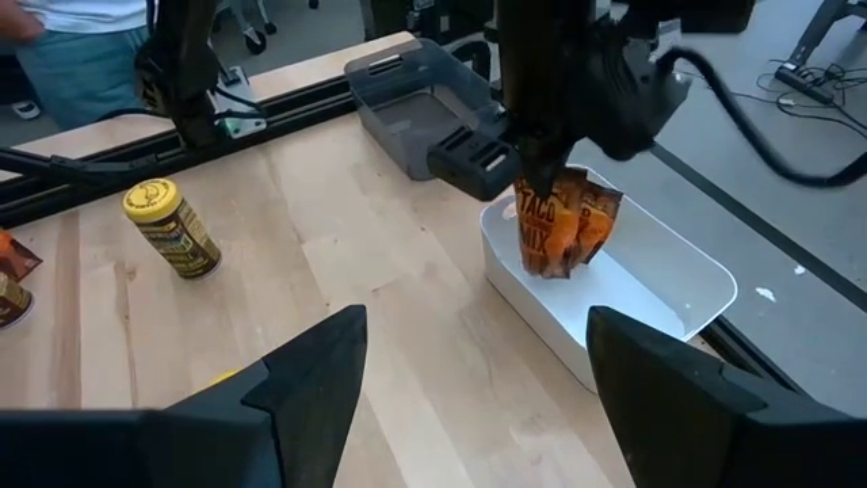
Where, left or right, would the yellow-lidded jar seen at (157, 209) be in a left-right mirrored copy of the picture?
Answer: Right.
From the camera's view, the space between the orange-brown packet seen at (549, 216) and the yellow-lidded jar lies on which side of the yellow-lidded jar, left or right?
Answer: Right.
